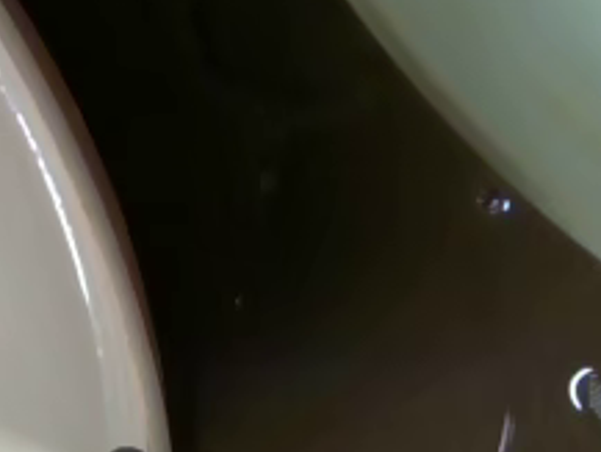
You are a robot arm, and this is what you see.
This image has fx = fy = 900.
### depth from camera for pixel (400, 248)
3.6 in

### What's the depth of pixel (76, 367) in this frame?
4.0 in

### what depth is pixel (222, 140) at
3.6 in

